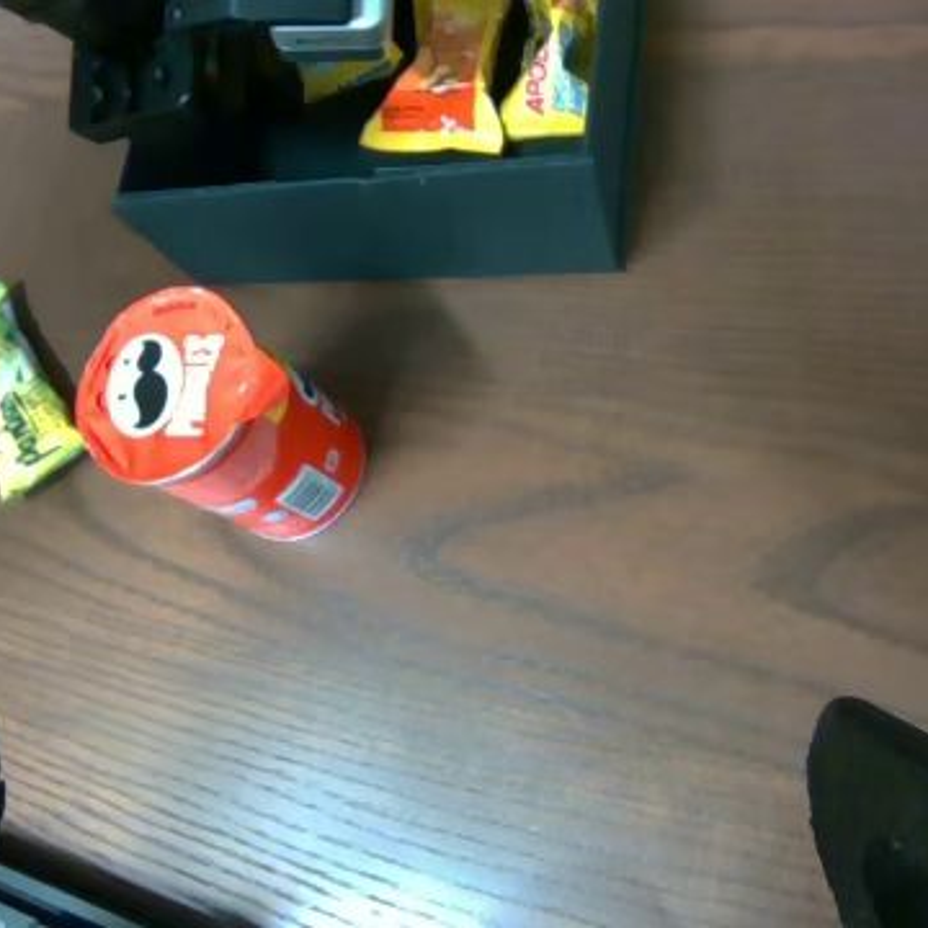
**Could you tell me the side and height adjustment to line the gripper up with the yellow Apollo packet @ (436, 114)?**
Right 1.7 cm, up 5.7 cm

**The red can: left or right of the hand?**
Left

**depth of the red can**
27.3 cm

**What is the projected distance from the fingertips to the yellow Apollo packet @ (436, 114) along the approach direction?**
32.2 cm

